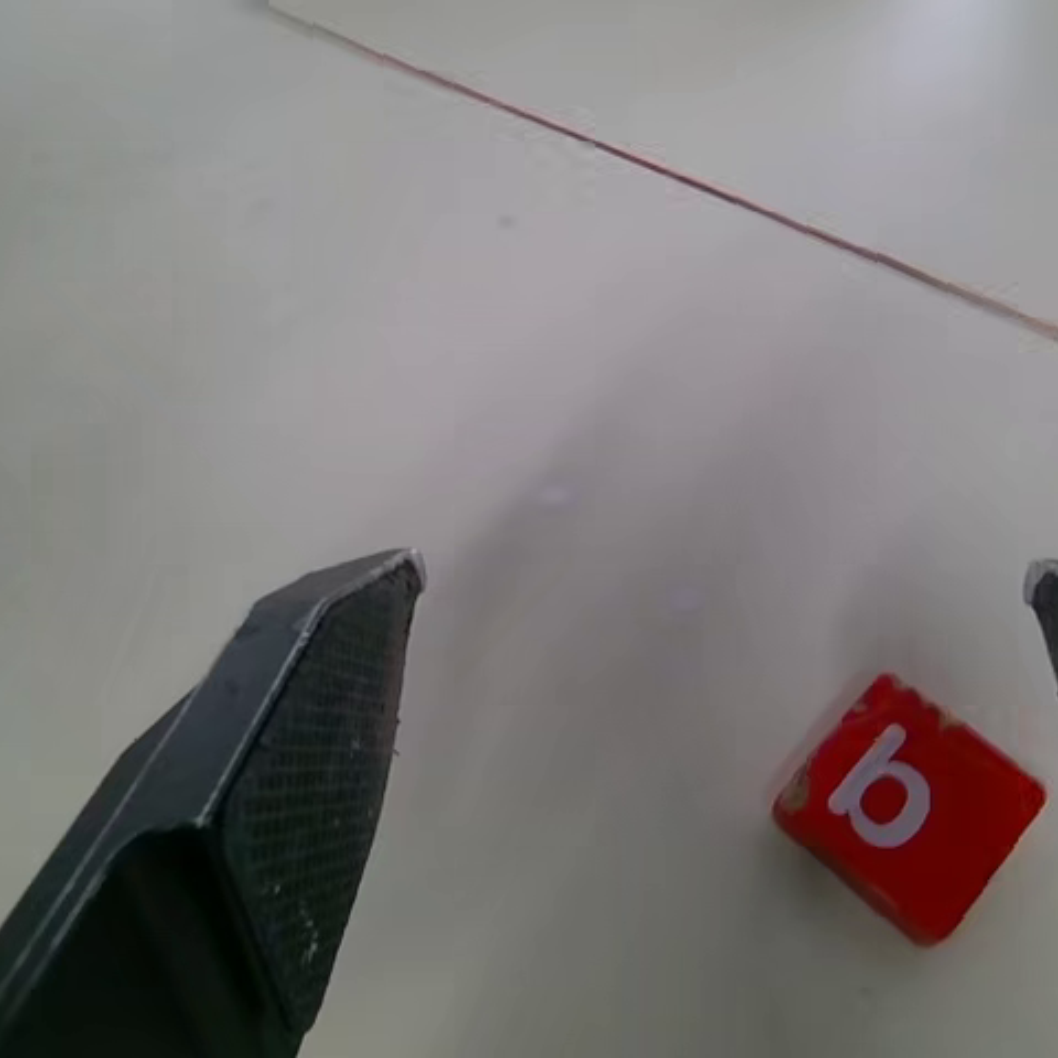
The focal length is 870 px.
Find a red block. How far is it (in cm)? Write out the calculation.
Location: (907, 799)
Edge pixels: (850, 882), (972, 729)
Size in the image = sqrt((972 - 850)^2 + (882 - 729)^2) = 196 px
Physical size ≈ 3.0 cm
Distance from the camera = focal length * physical size / size in the image = 870 * 3.0 / 196 = 13.3 cm
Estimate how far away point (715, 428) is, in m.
0.19
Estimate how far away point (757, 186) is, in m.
0.23
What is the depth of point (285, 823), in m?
0.07
